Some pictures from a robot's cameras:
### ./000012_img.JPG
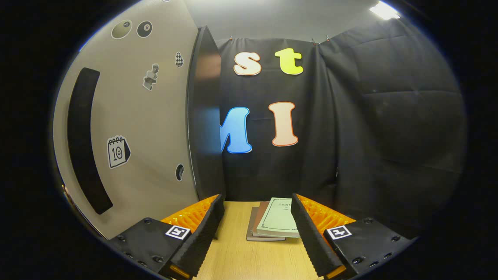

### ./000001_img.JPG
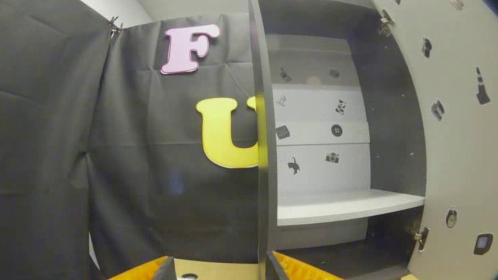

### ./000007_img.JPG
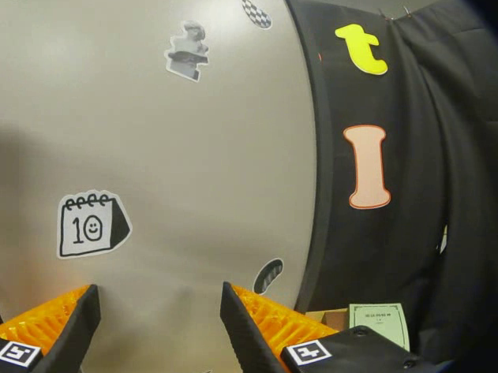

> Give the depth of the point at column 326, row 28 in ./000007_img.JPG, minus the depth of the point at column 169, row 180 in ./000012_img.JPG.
51.1 cm
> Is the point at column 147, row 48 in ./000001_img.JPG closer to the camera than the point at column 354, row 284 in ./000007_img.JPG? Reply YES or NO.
NO
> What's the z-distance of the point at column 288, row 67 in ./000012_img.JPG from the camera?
77.2 cm
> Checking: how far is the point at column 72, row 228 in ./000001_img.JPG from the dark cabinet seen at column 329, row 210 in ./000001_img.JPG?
91.6 cm
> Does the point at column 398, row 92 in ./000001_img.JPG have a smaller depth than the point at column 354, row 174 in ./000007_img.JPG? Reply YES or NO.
YES
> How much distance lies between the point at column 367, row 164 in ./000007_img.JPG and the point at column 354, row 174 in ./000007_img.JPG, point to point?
6.4 cm
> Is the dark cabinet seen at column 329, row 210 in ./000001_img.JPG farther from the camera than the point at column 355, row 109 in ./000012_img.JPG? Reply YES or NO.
NO
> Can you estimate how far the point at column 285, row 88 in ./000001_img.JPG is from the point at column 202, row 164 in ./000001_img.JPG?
43.7 cm
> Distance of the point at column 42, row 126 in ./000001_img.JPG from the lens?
54.1 cm
